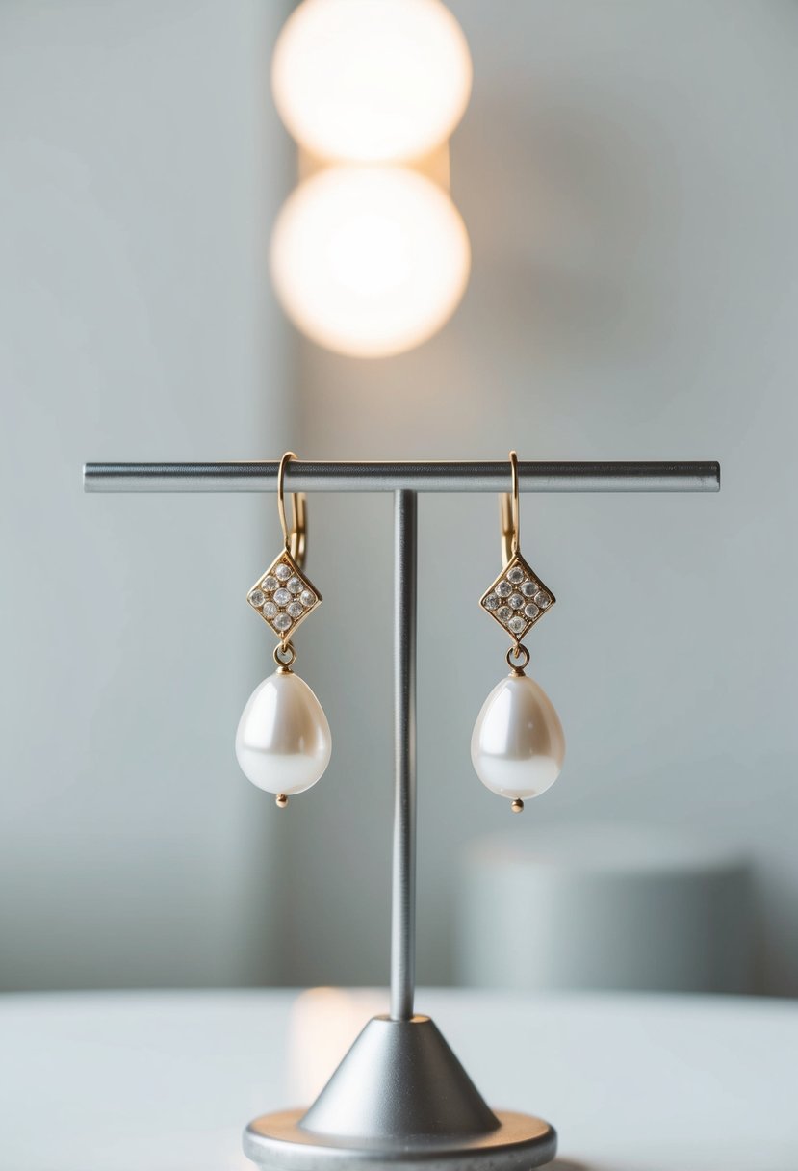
Of the two objects, the pearl drop earring seen at (517, 697) and the metal t-bar seen at (401, 473), the larger is the metal t-bar.
